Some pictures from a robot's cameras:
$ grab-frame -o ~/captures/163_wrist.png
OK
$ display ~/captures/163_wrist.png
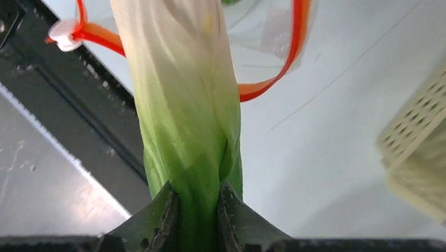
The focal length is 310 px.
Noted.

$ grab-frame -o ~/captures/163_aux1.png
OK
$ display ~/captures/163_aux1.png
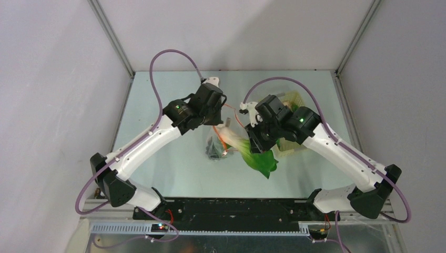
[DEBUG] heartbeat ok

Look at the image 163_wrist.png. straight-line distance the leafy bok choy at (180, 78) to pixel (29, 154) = 42.3 centimetres
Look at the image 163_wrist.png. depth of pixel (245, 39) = 33.8 centimetres
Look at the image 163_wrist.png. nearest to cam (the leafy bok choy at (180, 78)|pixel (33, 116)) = the leafy bok choy at (180, 78)
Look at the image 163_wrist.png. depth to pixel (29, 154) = 43.3 centimetres
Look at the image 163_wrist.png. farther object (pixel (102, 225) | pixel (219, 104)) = pixel (102, 225)
